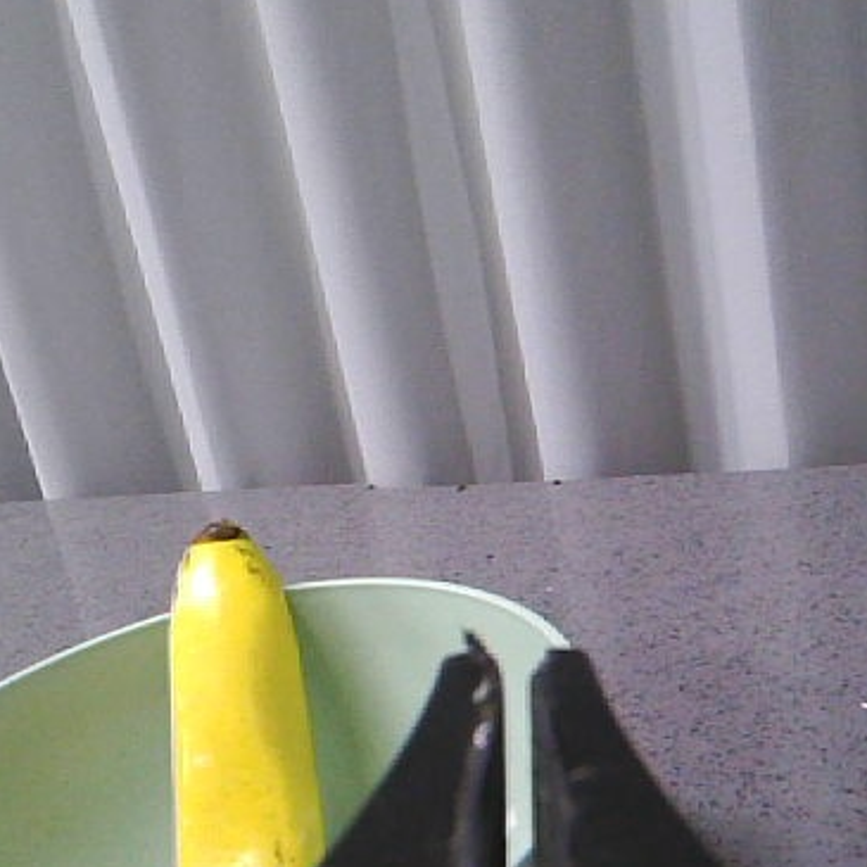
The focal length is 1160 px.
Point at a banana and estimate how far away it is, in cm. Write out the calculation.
Location: (245, 775)
Opposite edges: (174, 756), (312, 752)
Apparent size = √((312 - 174)² + (756 - 752)²) = 138 px
Real size ≈ 3.9 cm
Distance from the camera = focal length × real size / apparent size = 1160 × 3.9 / 138 = 32.8 cm
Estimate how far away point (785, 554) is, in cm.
56.2
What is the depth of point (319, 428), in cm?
80.1
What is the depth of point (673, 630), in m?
0.508
